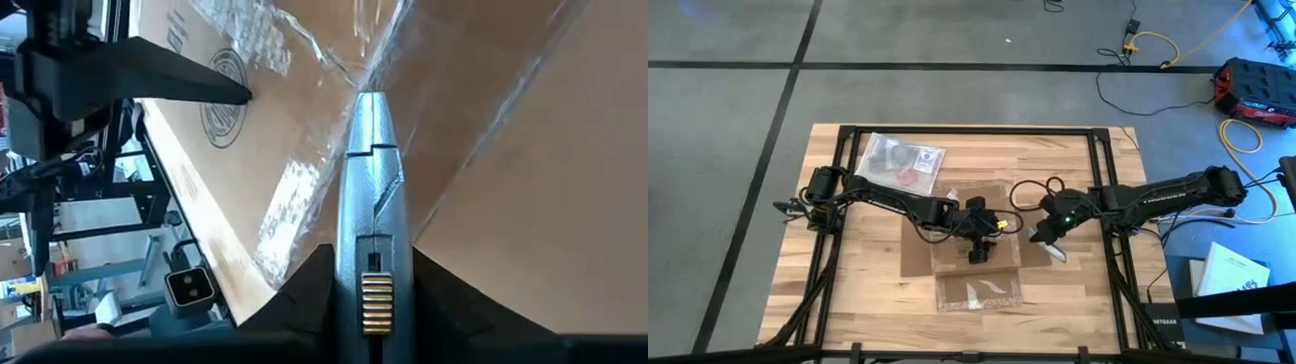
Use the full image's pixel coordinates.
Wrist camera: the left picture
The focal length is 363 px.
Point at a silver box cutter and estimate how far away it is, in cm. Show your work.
Position in the image: (366, 212)
Edge pixels: (335, 247), (410, 247)
Apparent size = 410 - 335 = 75 px
Real size: about 1.7 cm
Depth = focal length * real size / apparent size = 363 * 1.7 / 75 = 8.2 cm
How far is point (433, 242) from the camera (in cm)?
20.0
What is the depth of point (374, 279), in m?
0.075
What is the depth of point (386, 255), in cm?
7.8
